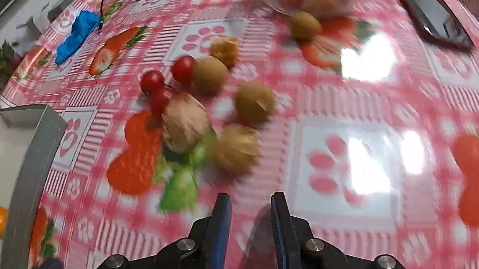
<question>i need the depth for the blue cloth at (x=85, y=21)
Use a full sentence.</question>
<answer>Relative to the camera, the blue cloth at (x=85, y=21) sits at a depth of 11.0 in.</answer>
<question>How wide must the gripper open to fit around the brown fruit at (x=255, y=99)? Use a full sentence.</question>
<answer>From the image, the width of the brown fruit at (x=255, y=99) is estimated at 1.0 in.</answer>
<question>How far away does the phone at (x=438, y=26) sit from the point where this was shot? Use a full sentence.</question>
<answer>The image puts the phone at (x=438, y=26) at a depth of 6.8 in.</answer>
